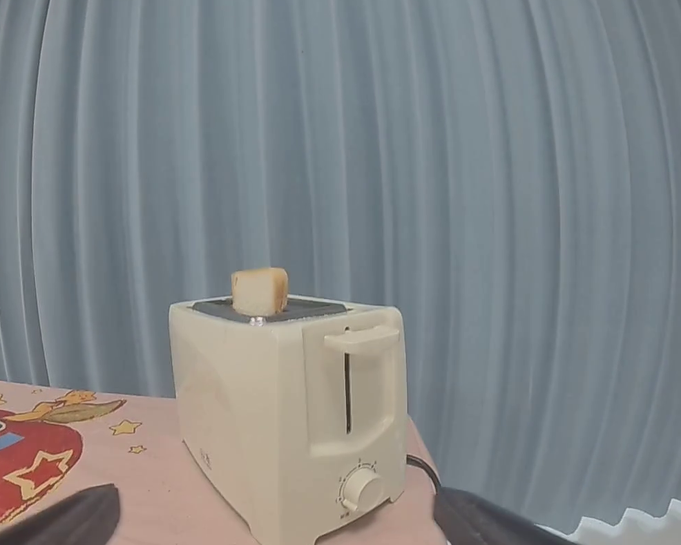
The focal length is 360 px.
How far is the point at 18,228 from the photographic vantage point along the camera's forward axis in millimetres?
919

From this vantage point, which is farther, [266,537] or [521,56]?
[521,56]

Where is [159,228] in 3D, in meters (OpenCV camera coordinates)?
(-0.507, -0.134, 0.938)

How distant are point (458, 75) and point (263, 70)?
20.57 inches

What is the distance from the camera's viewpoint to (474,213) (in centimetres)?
92.8

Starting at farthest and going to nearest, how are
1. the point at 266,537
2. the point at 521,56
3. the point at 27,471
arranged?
the point at 521,56 → the point at 27,471 → the point at 266,537

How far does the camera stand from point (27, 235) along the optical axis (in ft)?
3.073

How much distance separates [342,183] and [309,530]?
80.9 centimetres

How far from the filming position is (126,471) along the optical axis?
0.274m

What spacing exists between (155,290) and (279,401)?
90.2 centimetres

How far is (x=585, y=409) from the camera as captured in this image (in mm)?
939

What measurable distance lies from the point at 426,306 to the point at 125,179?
952 millimetres

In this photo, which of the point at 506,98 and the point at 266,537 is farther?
the point at 506,98

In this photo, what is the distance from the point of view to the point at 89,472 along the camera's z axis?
0.861 ft

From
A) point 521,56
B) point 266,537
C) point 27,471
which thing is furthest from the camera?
point 521,56

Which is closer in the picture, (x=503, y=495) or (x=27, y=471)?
(x=27, y=471)

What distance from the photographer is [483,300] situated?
93.5 cm

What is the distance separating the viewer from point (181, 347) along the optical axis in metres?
0.289

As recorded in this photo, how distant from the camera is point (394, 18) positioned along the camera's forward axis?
2.995 feet

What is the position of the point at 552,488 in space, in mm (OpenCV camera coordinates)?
(699, 652, 948)

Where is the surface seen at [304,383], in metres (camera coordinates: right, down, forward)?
(-0.020, 0.064, 0.199)

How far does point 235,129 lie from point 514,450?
122.0 cm

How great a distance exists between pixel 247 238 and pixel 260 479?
0.789m
